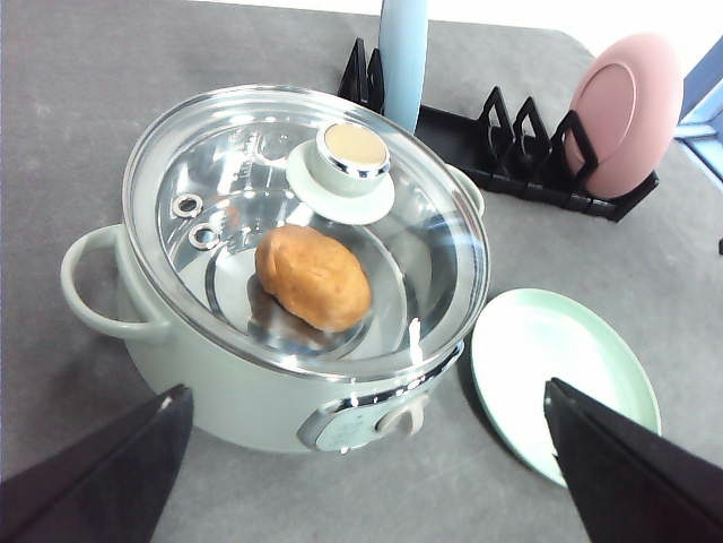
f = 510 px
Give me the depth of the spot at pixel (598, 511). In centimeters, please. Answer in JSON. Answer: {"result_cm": 10.1}
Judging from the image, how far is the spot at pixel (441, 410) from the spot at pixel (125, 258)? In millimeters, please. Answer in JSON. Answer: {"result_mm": 284}
